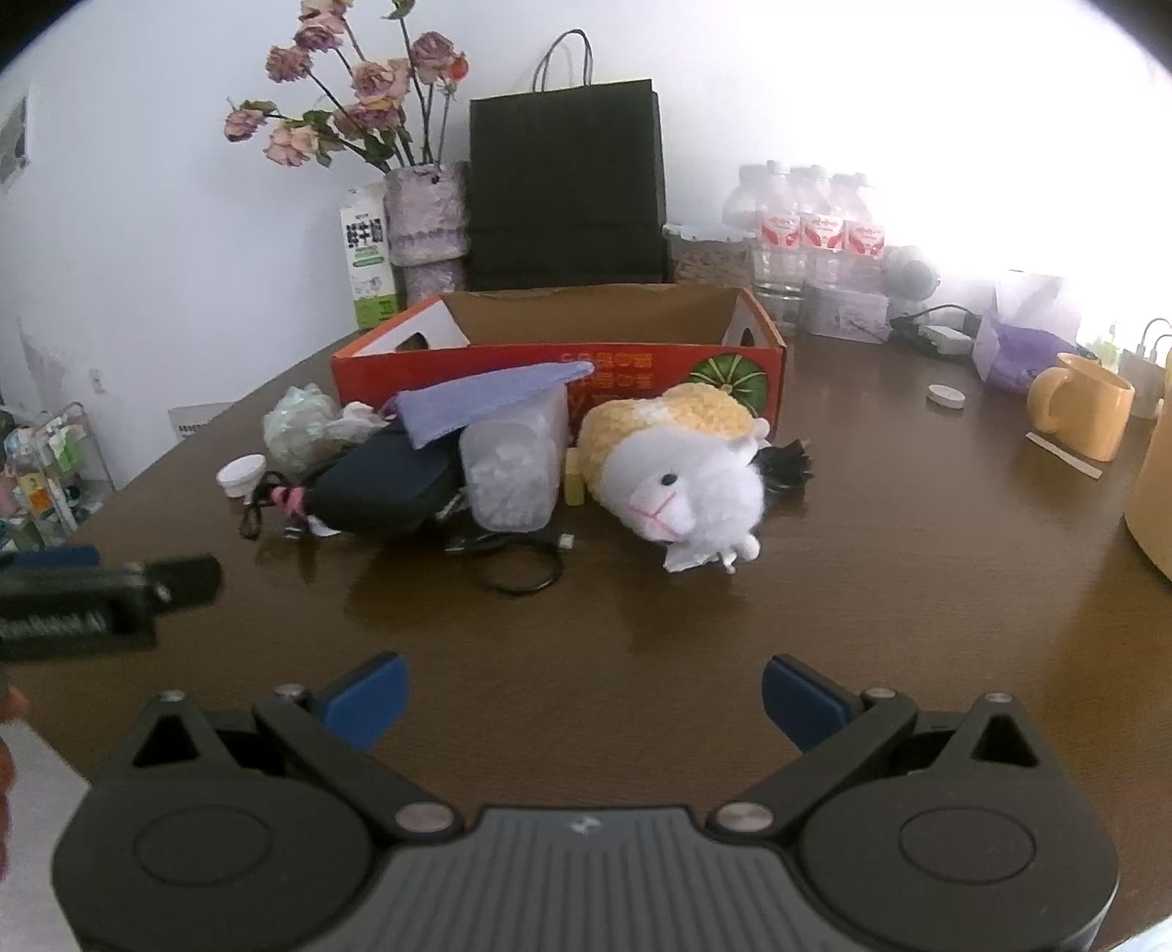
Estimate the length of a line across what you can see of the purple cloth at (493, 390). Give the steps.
Real size ≈ 9.9 cm
Edges: (401, 423), (578, 361)
Size in pixels = √((578 - 401)² + (423 - 361)²) = 188 px
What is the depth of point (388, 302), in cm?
75.2
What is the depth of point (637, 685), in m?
0.211
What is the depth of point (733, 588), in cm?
25.2
